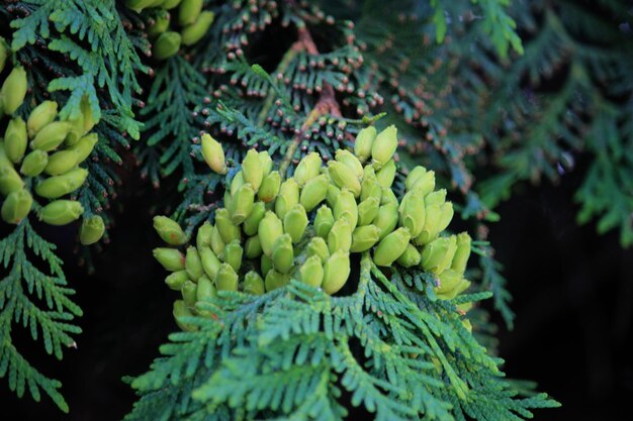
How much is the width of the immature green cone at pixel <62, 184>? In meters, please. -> 0.004m
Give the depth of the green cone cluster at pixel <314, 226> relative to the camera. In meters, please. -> 0.205m
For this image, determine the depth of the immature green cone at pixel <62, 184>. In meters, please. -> 0.202m
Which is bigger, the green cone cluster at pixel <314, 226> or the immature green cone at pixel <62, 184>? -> the green cone cluster
